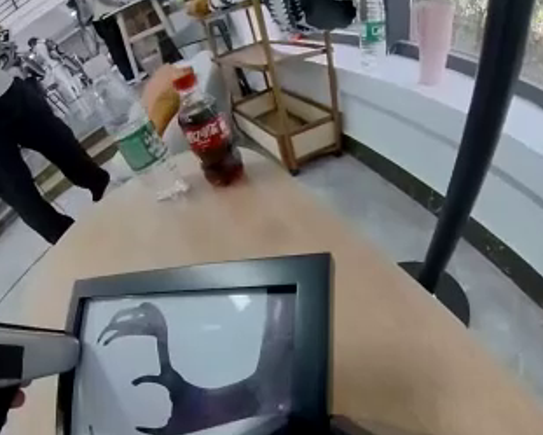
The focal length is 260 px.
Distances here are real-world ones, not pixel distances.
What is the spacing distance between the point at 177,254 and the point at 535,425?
1.376ft

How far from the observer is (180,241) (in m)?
0.356

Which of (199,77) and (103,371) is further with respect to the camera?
(199,77)

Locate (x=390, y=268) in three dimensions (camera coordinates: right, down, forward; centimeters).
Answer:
(11.6, 4.6, 23.9)

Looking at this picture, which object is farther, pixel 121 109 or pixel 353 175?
pixel 353 175

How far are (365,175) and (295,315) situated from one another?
1.077 m

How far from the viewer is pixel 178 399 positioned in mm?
112

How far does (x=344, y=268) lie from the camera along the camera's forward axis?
25.5 cm

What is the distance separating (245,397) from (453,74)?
3.618 ft

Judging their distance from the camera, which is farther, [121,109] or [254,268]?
[121,109]

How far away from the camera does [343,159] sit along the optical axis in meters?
1.208

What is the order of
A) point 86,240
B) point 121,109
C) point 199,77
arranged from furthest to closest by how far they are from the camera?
point 199,77, point 86,240, point 121,109

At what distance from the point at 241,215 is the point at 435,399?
0.987 ft

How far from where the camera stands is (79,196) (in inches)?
72.80

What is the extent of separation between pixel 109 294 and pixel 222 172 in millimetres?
265

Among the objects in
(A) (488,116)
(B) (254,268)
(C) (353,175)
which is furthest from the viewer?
(C) (353,175)

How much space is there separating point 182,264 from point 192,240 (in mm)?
39

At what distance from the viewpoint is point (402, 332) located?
0.191 meters

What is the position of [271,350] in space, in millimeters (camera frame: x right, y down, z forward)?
(-1, 62, 114)

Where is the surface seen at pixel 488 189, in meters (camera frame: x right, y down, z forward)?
(0.579, -0.111, 0.597)

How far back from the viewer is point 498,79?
0.752 ft

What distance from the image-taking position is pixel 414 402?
148mm

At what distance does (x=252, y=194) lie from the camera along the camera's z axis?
38.4cm
